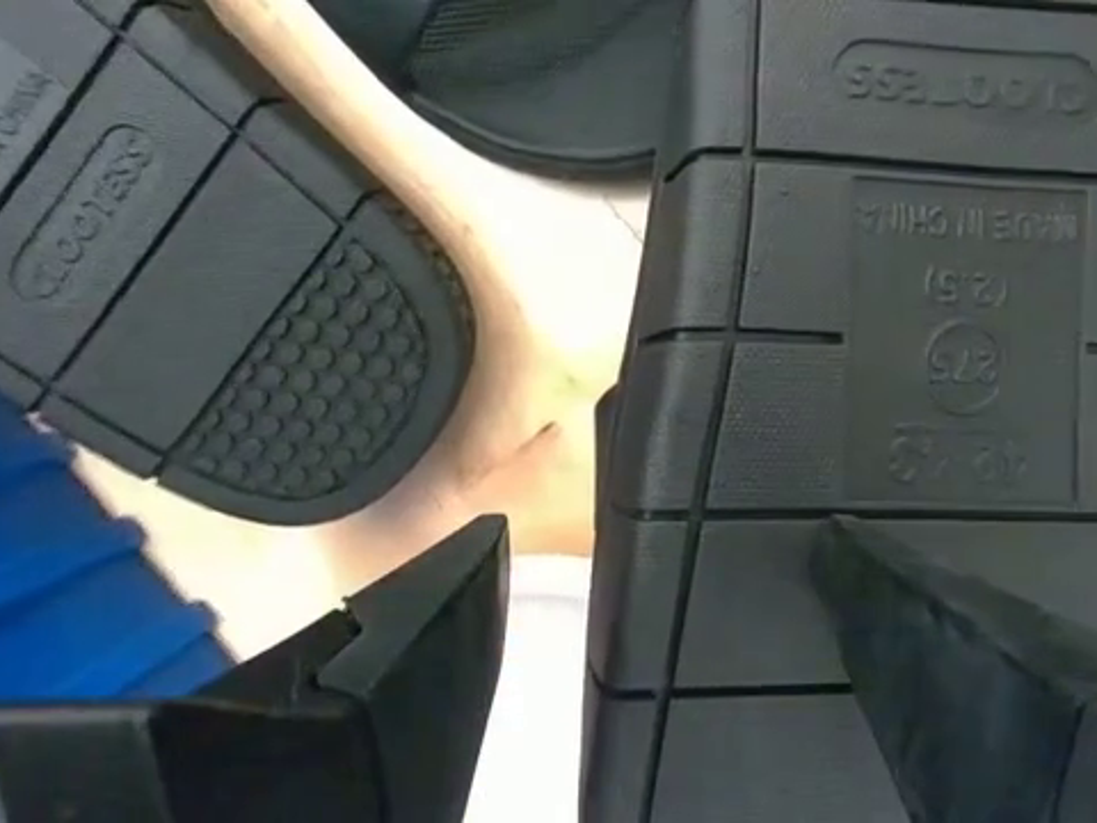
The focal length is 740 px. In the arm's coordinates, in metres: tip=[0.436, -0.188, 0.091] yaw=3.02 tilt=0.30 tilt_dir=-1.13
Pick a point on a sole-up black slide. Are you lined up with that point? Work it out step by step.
Sole-up black slide: pixel (142, 252)
Going straight down, the gripper lands at: (671, 547)
Offset right in the image ≈ -0.107 m
Offset up in the image ≈ 0.049 m
Image right, in the arm's axes = (cos(yaw), sin(yaw)) = (cos(3.02), sin(3.02)) = (-0.993, 0.121)
Image up, in the arm's axes = (-sin(yaw), cos(yaw)) = (-0.121, -0.993)
Move = offset right * image right + offset up * image up = -0.107 * (-0.993, 0.121) + 0.049 * (-0.121, -0.993) = (0.100, -0.062) m
Goal = tip + move = (0.436, -0.188) + (0.100, -0.062) = (0.536, -0.250) m
Distance to move = sqrt(0.100^2 + (-0.062)^2) = 0.118 m
Lined up (within 0.02 m)? 0.118 >= 0.02, so no
